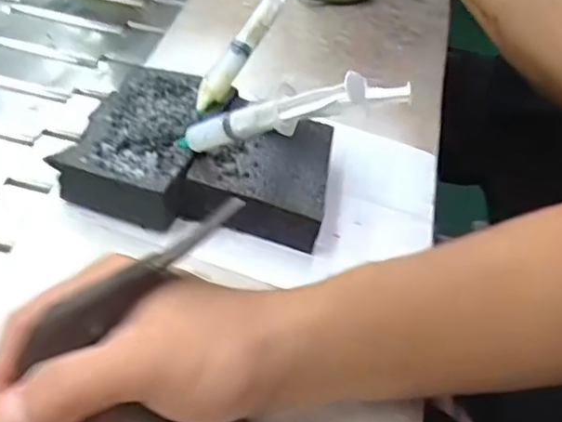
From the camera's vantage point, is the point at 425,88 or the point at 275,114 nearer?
the point at 275,114

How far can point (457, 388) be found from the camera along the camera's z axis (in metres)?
0.316

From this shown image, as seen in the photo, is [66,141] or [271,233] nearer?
[271,233]

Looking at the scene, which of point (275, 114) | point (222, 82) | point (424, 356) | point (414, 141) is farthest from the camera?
point (414, 141)

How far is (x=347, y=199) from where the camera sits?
1.446 ft

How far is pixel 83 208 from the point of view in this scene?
0.403 metres

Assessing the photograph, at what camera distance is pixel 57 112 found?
55.7cm

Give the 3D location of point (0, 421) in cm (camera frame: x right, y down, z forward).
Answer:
(-10.4, 7.8, 23.1)

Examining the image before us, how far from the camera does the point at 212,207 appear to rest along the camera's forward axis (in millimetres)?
398

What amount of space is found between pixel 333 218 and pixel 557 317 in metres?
0.159

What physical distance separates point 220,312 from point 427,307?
3.80 inches

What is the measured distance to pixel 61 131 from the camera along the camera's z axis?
0.536 metres

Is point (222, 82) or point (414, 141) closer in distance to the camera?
point (222, 82)

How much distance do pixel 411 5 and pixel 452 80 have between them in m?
0.126

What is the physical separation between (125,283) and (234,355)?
0.052m

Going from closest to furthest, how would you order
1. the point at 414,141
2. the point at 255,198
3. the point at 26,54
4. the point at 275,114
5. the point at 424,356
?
the point at 424,356, the point at 275,114, the point at 255,198, the point at 414,141, the point at 26,54

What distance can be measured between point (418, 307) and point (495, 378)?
0.208ft

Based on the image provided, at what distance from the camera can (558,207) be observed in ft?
1.128

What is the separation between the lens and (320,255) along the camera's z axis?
1.333ft

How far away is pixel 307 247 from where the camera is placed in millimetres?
400

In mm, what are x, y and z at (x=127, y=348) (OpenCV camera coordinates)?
(-58, 52, 236)

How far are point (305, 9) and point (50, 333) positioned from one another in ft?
1.554

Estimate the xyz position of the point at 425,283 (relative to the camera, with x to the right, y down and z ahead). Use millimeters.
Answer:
(66, 33, 294)
